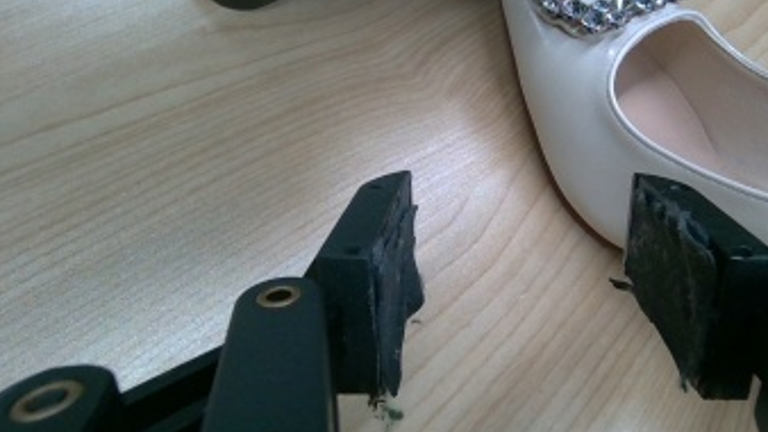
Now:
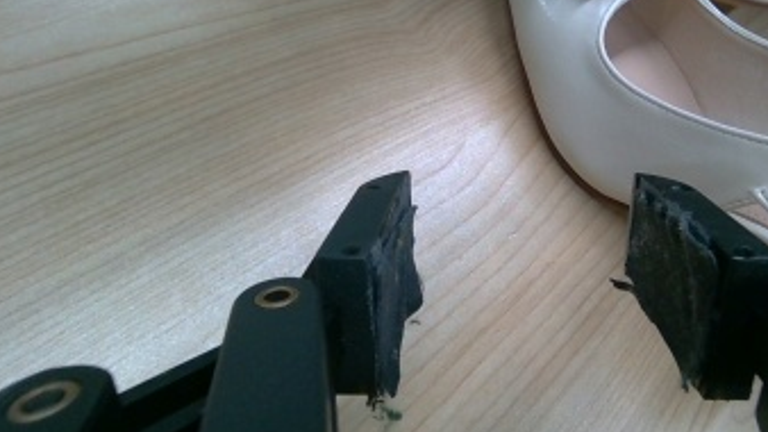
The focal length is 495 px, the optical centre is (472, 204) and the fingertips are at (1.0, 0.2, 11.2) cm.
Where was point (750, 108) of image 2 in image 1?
[766, 147]
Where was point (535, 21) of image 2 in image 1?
[540, 66]
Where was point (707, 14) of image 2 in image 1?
[722, 52]
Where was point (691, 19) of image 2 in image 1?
[703, 55]
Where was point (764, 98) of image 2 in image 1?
out of view
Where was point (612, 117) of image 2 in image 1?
[621, 166]
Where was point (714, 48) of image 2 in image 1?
[728, 85]
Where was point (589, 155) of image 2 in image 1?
[596, 204]
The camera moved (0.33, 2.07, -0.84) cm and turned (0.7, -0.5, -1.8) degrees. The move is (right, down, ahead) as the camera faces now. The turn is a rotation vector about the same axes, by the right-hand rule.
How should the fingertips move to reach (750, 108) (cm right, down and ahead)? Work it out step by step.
Same point in image 1: (766, 147)
Lens distortion: small
Without the rotation = (766, 147) rotated by (-0.7, 0.5, 1.8) degrees = (773, 162)
Parallax in y = 162 − 108 = 54 px
Pixels from centre = 162 − 204 = -42 px
Depth = (focal length × move down − pixels from centre × move ahead) ÷ parallax = (495 × 2.07 − (-42) × (-0.84)) ÷ 54 = (1024.65 − 35.28) ÷ 54 = 989.37 ÷ 54 = 18.3 cm
Right of the camera = (x − centre x) × depth ÷ focal length = (750 − 472) × 18.3 ÷ 495 = 10.3 cm
Down from the camera = (y − centre y) × depth ÷ focal length = (108 − 204) × 18.3 ÷ 495 = -3.5 cm
Offset = (right, down, depth) − fingertips = (10.3, -3.5, 18.3) − (1.0, 0.2, 11.2) = (9.3, -3.7, 7.1) cm
Would closing now pinch that exact spot? no
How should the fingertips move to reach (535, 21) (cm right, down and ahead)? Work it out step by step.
Same point in image 1: (540, 66)
Lens distortion: small
Without the rotation = (540, 66) rotated by (-0.7, 0.5, 1.8) degrees = (548, 75)
Parallax in y = 75 − 21 = 54 px
Pixels from centre = 75 − 204 = -129 px
Depth = (focal length × move down − pixels from centre × move ahead) ÷ parallax = (495 × 2.07 − (-129) × (-0.84)) ÷ 54 = (1024.65 − 108.36) ÷ 54 = 916.29 ÷ 54 = 17.0 cm
Right of the camera = (x − centre x) × depth ÷ focal length = (535 − 472) × 17.0 ÷ 495 = 2.2 cm
Down from the camera = (y − centre y) × depth ÷ focal length = (21 − 204) × 17.0 ÷ 495 = -6.3 cm
Offset = (right, down, depth) − fingertips = (2.2, -6.3, 17.0) − (1.0, 0.2, 11.2) = (1.2, -6.5, 5.8) cm
Would closing now pinch that exact spot? no
